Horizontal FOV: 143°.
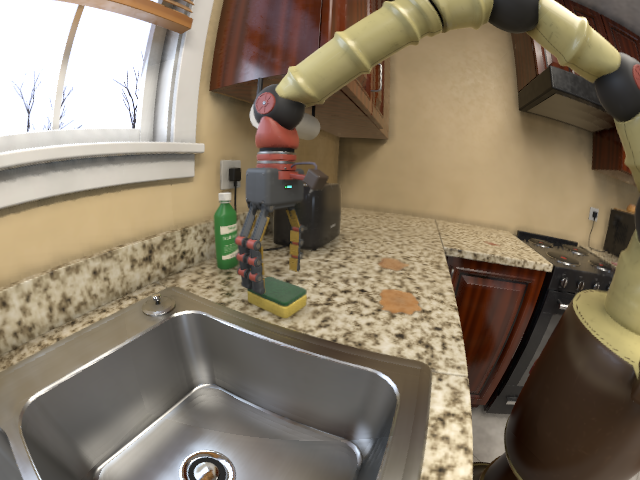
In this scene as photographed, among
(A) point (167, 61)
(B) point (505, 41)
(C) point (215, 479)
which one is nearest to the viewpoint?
(C) point (215, 479)

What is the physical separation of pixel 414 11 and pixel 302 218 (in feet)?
1.911

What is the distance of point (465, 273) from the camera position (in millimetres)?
890

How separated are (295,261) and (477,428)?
1.361 metres

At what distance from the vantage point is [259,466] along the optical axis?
274 mm

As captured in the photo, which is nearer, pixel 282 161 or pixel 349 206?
pixel 282 161

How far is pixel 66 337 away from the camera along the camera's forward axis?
0.802ft

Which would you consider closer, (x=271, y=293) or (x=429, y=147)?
(x=271, y=293)

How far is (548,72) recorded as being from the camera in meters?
0.622

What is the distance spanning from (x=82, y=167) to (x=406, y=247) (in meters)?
0.905

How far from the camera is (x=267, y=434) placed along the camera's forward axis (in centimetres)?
33.8

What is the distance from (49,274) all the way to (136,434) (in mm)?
307

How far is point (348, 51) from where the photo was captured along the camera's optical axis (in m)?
0.272

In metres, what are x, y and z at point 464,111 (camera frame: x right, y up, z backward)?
(0.845, 0.751, -1.199)

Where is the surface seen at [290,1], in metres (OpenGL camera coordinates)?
(-0.068, 0.552, -0.407)

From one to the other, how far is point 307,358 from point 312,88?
0.376 m

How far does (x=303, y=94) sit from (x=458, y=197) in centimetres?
132.6

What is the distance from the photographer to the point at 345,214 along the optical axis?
1385 millimetres

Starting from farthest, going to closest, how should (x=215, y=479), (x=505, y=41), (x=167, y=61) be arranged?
(x=505, y=41)
(x=167, y=61)
(x=215, y=479)

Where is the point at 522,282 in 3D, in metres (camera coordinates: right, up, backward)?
(0.818, -0.172, -0.798)

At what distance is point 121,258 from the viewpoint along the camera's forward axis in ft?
1.305

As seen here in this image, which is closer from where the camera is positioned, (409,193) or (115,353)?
(115,353)

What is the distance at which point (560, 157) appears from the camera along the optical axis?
100.5cm
